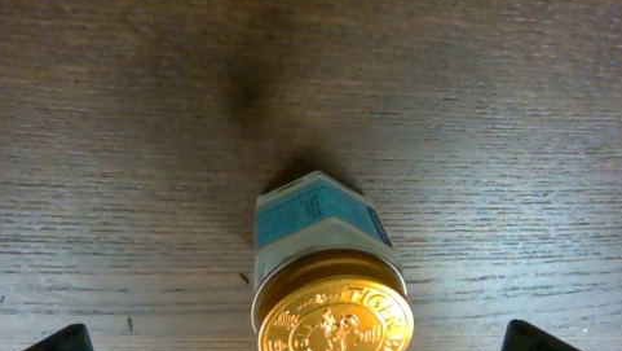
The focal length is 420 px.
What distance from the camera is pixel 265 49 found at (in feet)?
0.394

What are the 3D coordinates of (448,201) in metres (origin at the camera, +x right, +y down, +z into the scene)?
(0.049, 0.009, 0.150)

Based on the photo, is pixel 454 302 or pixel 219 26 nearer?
pixel 219 26

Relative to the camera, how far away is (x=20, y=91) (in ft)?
0.388

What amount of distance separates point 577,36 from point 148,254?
0.510ft

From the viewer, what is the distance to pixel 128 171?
0.132 meters

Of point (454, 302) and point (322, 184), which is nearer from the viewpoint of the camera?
point (322, 184)

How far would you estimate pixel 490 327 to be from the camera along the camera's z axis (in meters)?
0.180

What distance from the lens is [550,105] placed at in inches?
5.46

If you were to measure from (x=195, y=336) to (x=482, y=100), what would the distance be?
13.7cm

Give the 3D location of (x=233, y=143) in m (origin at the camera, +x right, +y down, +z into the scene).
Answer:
(-0.024, -0.010, 0.131)

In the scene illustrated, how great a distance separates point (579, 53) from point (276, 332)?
123mm

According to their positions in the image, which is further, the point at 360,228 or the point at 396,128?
the point at 396,128

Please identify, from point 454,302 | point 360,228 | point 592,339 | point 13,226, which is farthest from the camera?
point 592,339

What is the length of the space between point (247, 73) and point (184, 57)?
18mm

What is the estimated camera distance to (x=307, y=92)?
0.127 meters

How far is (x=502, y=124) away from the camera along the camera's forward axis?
0.140 m

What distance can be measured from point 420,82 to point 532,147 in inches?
1.87

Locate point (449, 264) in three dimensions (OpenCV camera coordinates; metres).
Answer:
(0.054, 0.035, 0.163)

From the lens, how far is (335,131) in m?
0.134

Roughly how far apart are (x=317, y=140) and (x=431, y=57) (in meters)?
0.042

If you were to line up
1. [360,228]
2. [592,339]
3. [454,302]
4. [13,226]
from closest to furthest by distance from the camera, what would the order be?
[360,228]
[13,226]
[454,302]
[592,339]

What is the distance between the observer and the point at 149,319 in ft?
0.518
